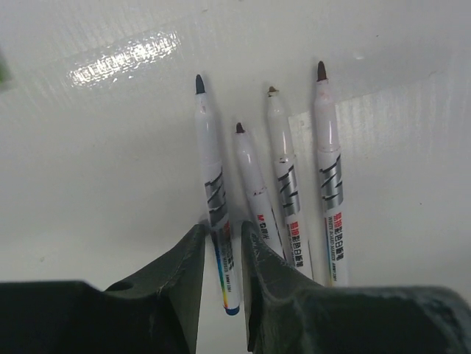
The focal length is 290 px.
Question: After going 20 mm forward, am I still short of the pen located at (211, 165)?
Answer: No.

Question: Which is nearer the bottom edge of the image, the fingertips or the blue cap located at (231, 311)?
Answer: The blue cap located at (231, 311).

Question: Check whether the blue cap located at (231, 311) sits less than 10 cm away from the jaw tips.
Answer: Yes.

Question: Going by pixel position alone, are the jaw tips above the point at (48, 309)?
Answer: Yes.

